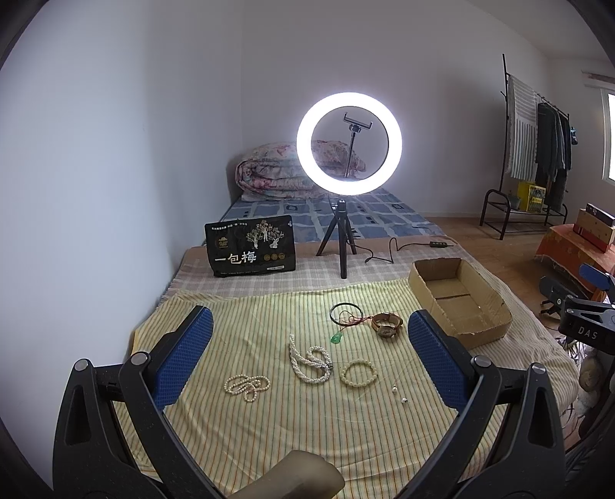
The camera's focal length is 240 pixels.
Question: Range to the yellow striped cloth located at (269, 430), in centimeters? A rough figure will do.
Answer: about 26 cm

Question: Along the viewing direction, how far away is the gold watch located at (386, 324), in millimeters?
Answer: about 450 mm

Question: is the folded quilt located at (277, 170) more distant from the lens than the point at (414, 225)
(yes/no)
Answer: yes

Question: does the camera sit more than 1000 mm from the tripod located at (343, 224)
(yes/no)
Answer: no

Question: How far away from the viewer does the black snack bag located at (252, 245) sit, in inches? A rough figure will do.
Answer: about 24 in

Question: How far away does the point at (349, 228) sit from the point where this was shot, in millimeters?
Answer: about 664 mm

